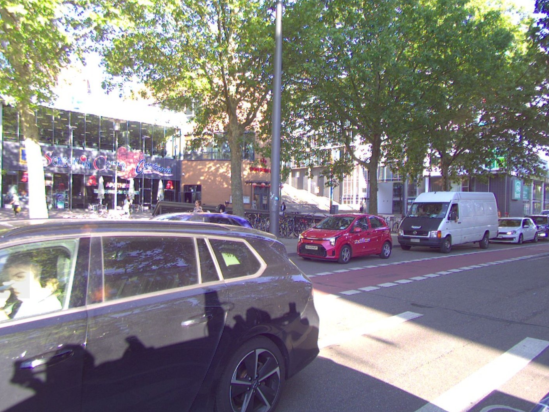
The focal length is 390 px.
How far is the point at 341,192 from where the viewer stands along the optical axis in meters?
75.7

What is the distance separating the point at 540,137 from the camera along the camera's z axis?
1089 inches

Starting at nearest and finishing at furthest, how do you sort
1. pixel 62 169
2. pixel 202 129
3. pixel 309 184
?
pixel 202 129 < pixel 62 169 < pixel 309 184

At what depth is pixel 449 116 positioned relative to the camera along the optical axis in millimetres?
29922

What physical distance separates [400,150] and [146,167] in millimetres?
26718

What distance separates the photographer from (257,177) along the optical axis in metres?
45.6

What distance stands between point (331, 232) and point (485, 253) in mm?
7192

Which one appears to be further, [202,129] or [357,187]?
[357,187]

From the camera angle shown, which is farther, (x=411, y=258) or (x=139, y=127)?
(x=139, y=127)

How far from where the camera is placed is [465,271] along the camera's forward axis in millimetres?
10404

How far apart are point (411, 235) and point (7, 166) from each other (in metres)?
34.7

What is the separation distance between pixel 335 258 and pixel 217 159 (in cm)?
3469

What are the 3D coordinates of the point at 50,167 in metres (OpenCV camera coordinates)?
(-21.75, -3.59, 35.92)

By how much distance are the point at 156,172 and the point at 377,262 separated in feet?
119

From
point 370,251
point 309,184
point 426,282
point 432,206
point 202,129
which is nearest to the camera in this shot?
point 426,282

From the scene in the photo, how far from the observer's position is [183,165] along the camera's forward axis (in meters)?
45.7

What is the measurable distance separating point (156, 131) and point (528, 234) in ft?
132

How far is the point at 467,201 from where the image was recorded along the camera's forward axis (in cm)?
1736

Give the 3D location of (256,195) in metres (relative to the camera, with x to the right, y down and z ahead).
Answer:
(-2.17, -1.18, 45.94)

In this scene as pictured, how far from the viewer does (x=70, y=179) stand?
36286mm

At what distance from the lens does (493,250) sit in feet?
55.0

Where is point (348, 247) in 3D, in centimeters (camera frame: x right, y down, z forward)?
(216, 118, 1185)
